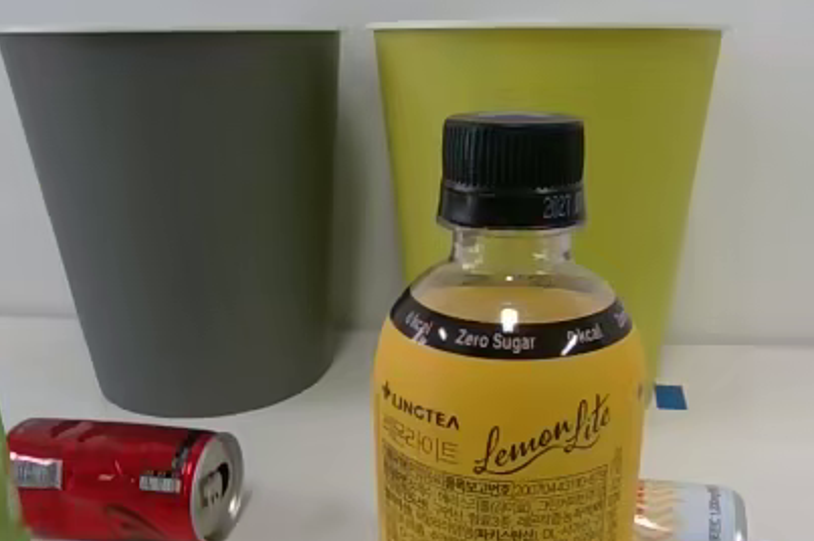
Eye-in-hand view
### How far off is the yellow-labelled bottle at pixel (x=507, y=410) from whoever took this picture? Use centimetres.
15.6 cm

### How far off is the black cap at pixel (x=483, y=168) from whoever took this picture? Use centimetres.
15.7 cm

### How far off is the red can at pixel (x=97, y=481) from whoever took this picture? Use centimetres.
35.4 cm

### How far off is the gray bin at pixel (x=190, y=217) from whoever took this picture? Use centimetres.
44.2 cm

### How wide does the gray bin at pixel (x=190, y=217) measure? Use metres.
0.164 m

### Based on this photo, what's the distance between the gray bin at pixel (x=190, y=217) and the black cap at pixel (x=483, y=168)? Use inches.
12.9 in

